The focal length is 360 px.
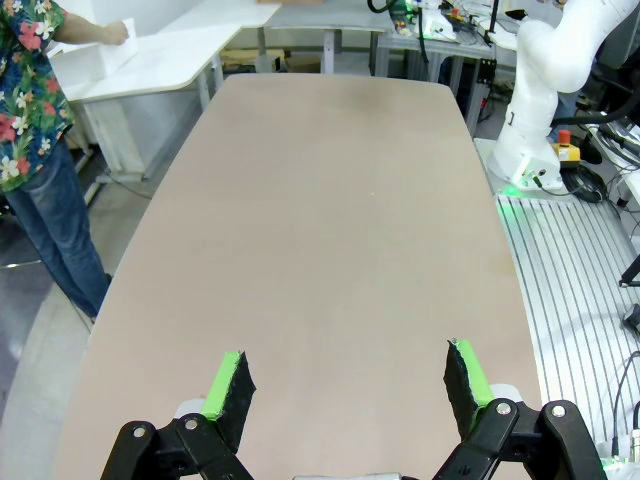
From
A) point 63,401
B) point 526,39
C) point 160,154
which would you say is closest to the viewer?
point 526,39

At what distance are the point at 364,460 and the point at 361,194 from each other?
1.355 feet

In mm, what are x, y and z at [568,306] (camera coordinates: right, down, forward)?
(487, 94, 617)

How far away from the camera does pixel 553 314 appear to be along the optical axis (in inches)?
23.95

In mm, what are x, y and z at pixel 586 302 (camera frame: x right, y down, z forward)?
(542, 88, 620)

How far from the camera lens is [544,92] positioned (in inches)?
25.12

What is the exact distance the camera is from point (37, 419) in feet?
3.633

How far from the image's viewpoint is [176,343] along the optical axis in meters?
0.428

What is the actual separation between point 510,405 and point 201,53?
1327 mm

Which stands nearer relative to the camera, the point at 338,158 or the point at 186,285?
the point at 186,285

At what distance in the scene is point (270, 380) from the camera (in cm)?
40.3

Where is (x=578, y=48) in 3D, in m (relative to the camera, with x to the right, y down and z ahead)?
(0.492, -0.416, 0.498)

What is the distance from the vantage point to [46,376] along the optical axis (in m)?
1.241

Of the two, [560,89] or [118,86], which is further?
[118,86]

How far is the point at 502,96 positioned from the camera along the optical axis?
2.781 m

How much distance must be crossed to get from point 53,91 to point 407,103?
93.5 cm

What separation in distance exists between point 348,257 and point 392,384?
0.194 meters

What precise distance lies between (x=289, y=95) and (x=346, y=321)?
62.7 centimetres

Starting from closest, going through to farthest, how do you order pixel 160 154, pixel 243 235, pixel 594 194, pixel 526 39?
pixel 243 235, pixel 526 39, pixel 594 194, pixel 160 154

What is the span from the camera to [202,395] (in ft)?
1.268

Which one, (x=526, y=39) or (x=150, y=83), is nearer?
(x=526, y=39)

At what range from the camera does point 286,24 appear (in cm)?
150.4

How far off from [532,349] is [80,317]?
1786 mm
